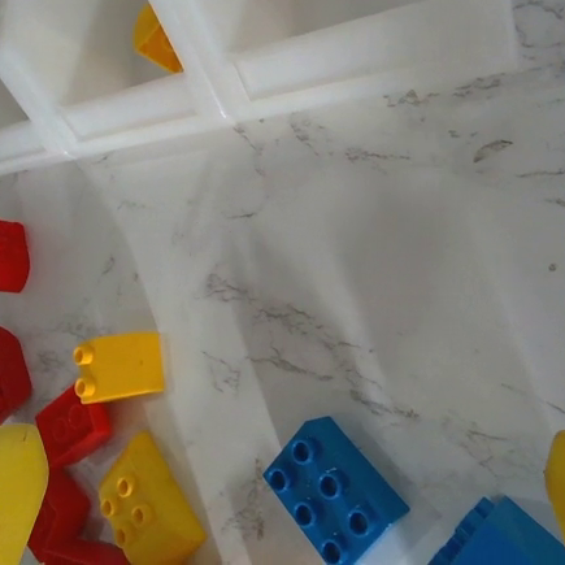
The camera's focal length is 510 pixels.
(1) how far sideways is the yellow brick at column 156, row 526 from the tool tip
Give it in cm. No need to be exact. Tell me briefly.
Solution: Probably 7 cm left.
(2) How far would the fingers have to move in a straight line to touch the studs-up blue brick at column 343, row 505 (cm)? No need to be exact. Reply in plain English.
Solution: Around 11 cm to the studs-up blue brick at column 343, row 505.
(3) Distance from the jaw tips to the yellow brick at column 156, row 526 along the approach axis (cm)? No need to be exact. Tell me briefly.
Solution: Approx. 9 cm.
(4) What vertical jog, in the gripper's own frame, puts the fingertips in line with the yellow brick at column 156, row 526 (cm)? No need to be exact. Tell me briefly.
Solution: Offset is 14 cm down.
